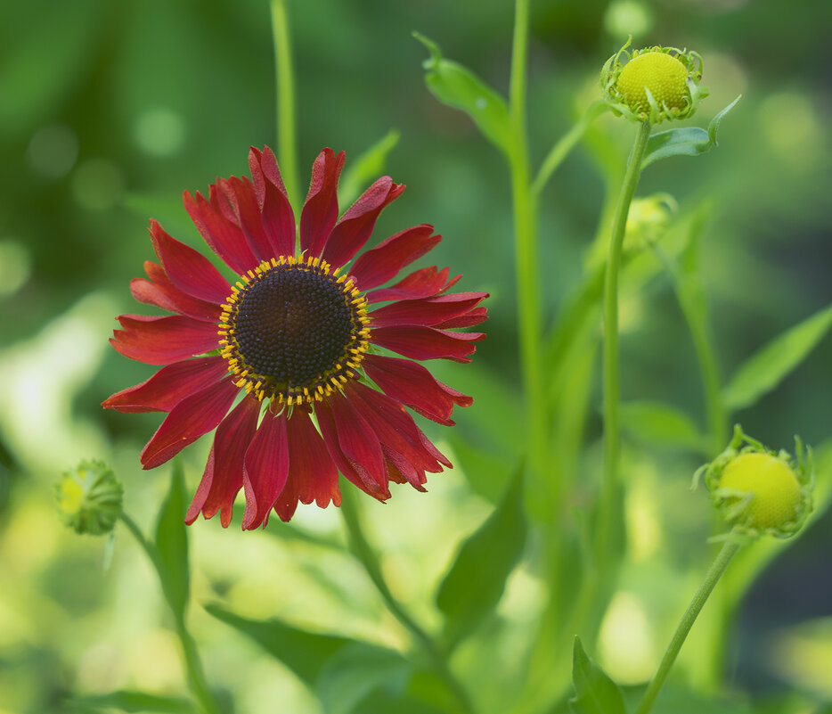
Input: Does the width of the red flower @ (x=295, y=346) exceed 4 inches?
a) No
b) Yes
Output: a
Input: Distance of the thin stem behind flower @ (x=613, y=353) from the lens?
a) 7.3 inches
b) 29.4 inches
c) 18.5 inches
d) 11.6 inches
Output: a
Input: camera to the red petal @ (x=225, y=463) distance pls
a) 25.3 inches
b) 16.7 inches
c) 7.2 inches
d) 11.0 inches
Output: c
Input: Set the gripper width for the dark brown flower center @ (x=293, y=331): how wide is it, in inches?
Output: 0.8 inches
